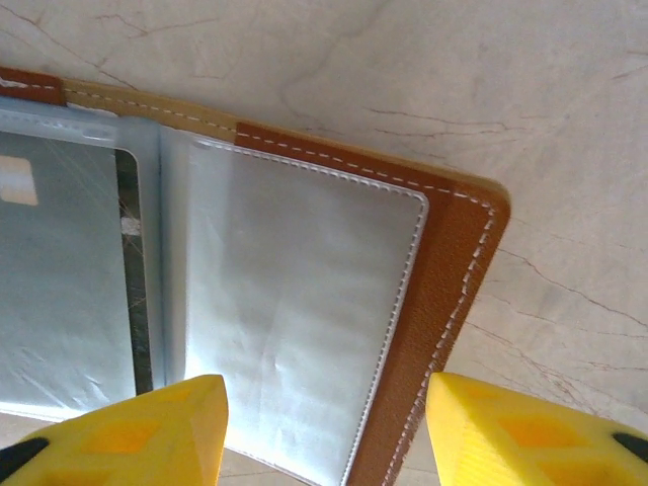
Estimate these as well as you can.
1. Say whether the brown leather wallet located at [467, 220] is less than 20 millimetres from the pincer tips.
no
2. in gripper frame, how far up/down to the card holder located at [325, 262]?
up by 27 millimetres
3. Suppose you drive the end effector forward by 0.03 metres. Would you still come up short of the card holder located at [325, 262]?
no
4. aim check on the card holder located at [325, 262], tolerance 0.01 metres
no
